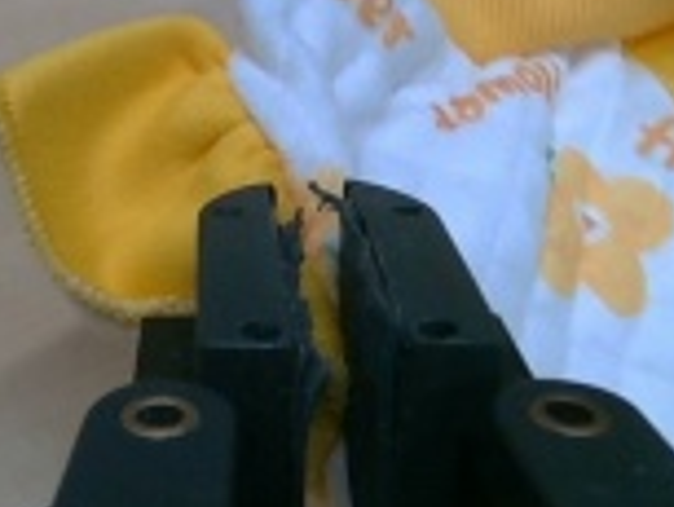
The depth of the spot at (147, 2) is 199 mm.
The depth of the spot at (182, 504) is 63 mm.
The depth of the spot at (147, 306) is 110 mm.
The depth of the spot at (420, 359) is 78 mm.
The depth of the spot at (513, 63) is 154 mm.
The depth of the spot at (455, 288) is 86 mm.
